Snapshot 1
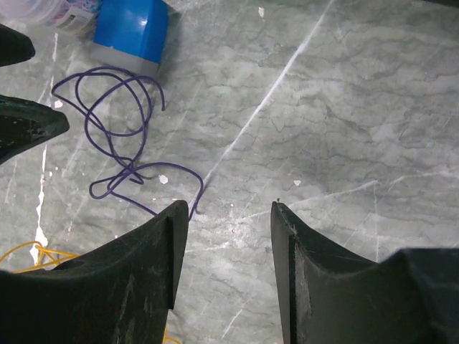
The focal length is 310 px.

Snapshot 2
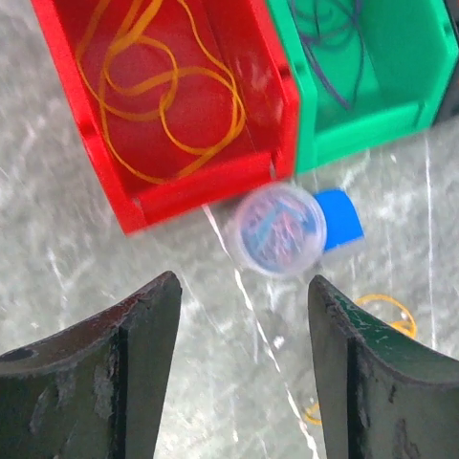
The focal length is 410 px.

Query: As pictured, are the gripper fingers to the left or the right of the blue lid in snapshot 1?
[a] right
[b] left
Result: [a] right
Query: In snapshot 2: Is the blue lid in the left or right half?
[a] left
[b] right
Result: [b] right
